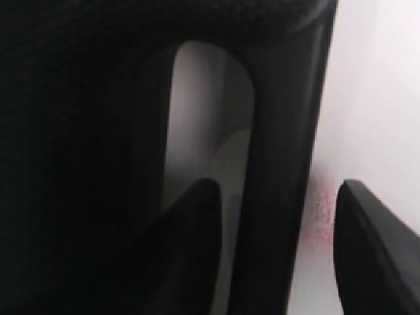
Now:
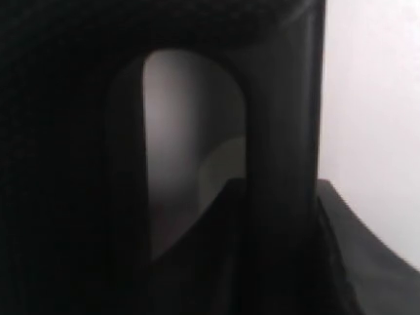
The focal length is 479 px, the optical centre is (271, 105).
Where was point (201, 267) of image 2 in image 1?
on the gripper
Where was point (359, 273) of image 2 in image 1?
on the gripper
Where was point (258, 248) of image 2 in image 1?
on the gripper
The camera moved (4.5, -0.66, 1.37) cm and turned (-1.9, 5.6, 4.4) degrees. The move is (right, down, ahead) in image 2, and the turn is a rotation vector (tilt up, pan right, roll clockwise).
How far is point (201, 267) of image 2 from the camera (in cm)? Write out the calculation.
Match in image 1: it moves with the camera, so can't triangulate
Depth ≈ 7.4 cm
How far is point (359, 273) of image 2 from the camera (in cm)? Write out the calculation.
Match in image 1: it moves with the camera, so can't triangulate
Depth ≈ 7.2 cm
